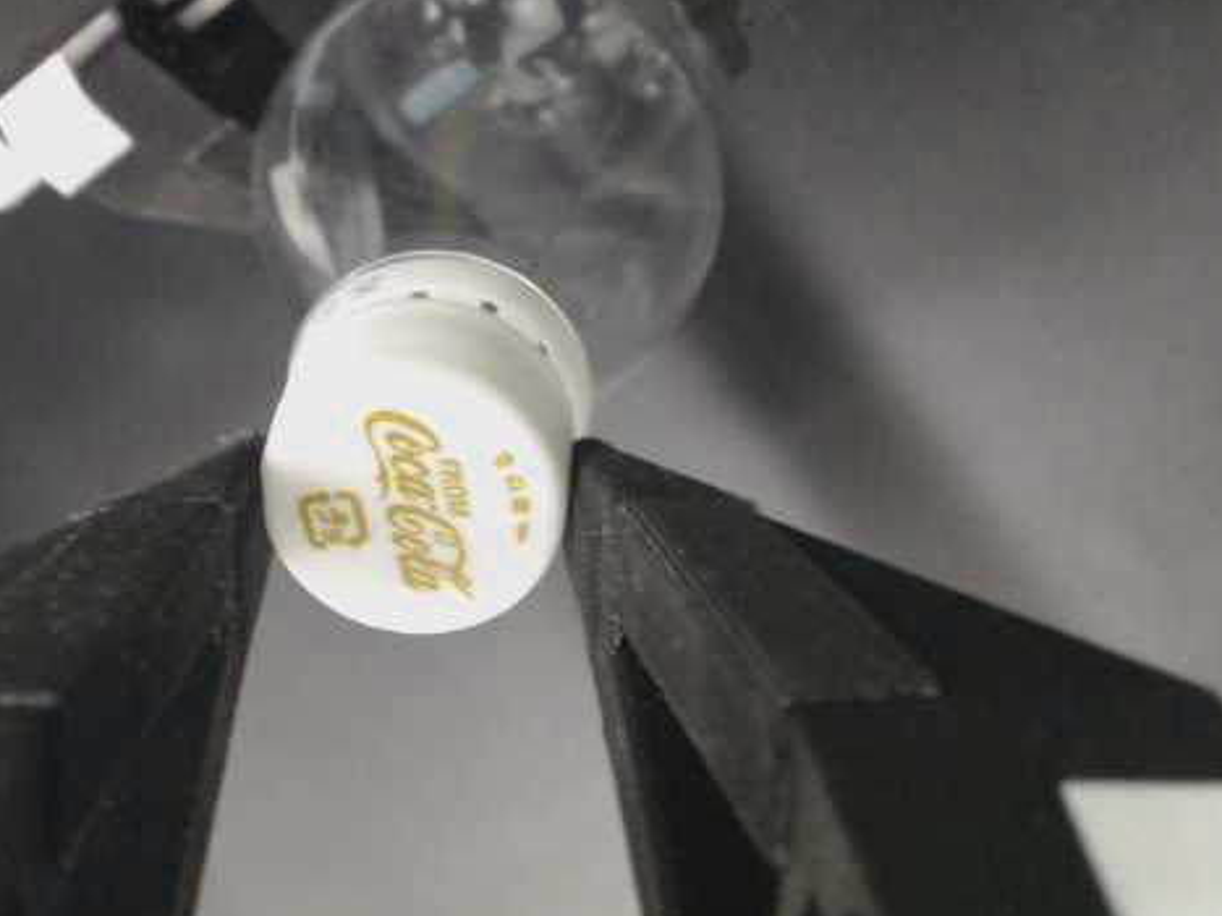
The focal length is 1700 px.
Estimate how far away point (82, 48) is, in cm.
24.8
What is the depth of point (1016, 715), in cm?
8.6
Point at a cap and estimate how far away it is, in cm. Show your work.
Position in the image: (427, 467)
Edges: (385, 629), (461, 252)
Size in pixels = sqrt((461 - 385)^2 + (629 - 252)^2) = 385 px
Real size ≈ 3.9 cm
Depth = focal length * real size / size in pixels = 1700 * 3.9 / 385 = 17.2 cm
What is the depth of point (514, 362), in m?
0.16
